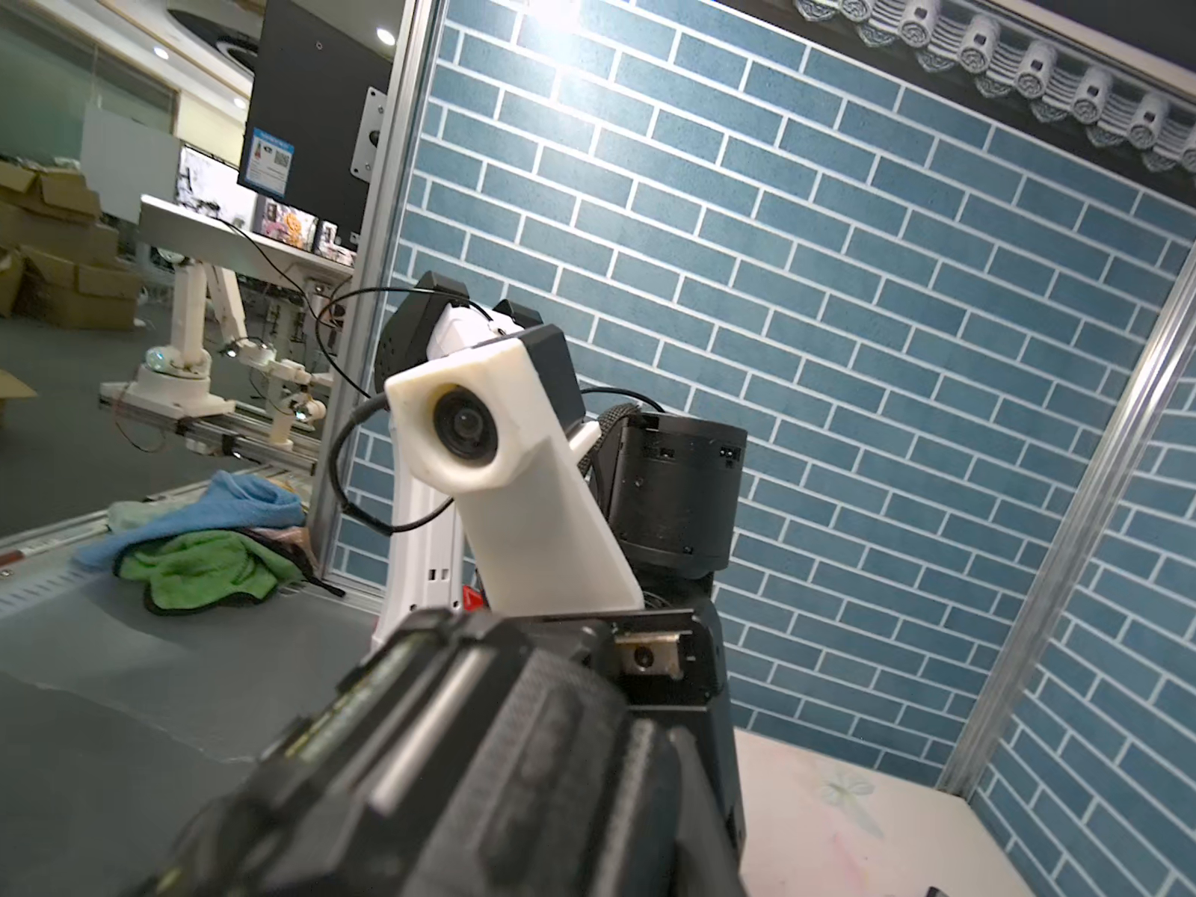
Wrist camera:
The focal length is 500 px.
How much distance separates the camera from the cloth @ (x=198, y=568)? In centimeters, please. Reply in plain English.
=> Approximately 59.7 cm.
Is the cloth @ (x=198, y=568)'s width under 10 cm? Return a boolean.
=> true
